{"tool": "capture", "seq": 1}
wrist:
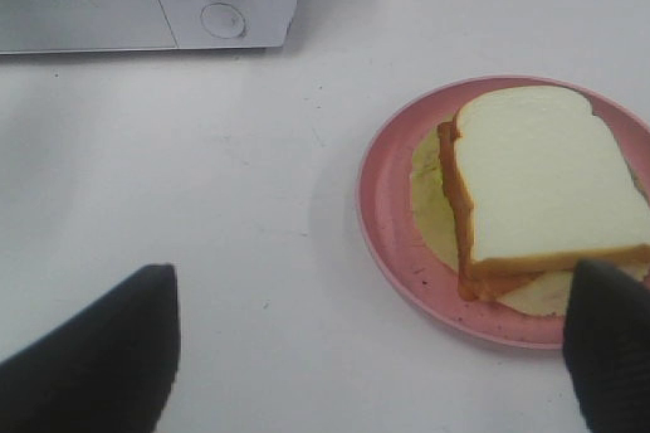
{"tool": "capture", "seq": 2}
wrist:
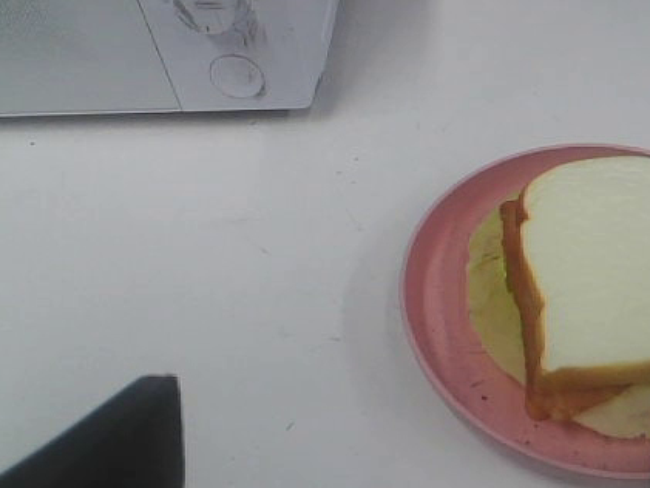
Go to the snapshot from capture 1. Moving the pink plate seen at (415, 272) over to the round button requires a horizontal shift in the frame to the left.
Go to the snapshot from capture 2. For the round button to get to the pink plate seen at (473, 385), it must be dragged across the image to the right.
